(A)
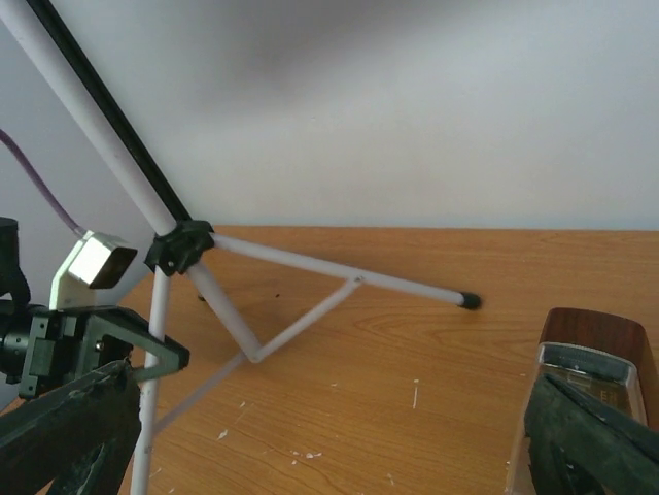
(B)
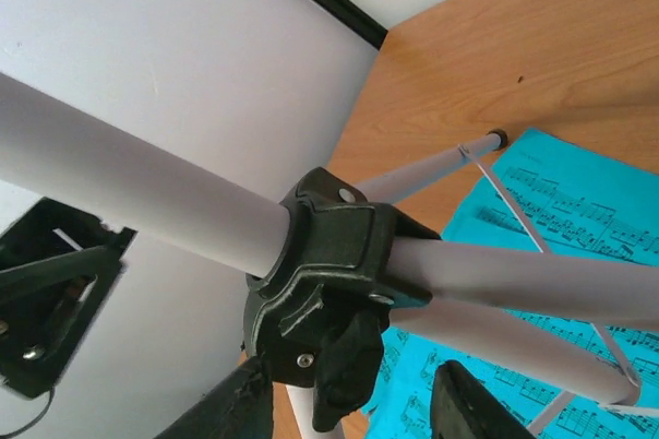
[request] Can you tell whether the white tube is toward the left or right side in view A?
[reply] left
